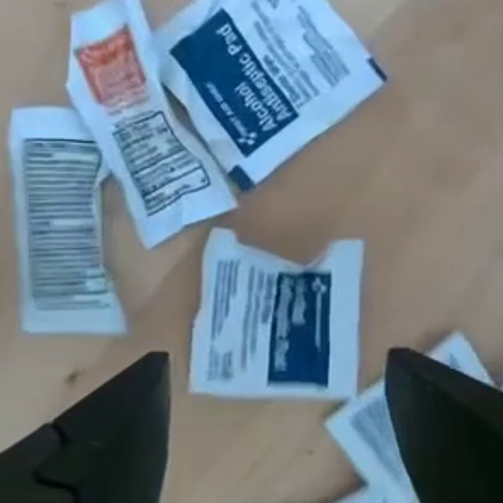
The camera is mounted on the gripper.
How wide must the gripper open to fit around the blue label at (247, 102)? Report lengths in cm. Around 1.8 cm
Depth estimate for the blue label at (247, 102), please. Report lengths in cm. Around 14.8 cm
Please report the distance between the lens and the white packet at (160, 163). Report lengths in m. Around 0.149 m
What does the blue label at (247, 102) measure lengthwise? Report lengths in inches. Around 1.3 in
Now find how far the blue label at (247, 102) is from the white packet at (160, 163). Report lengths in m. Around 0.029 m
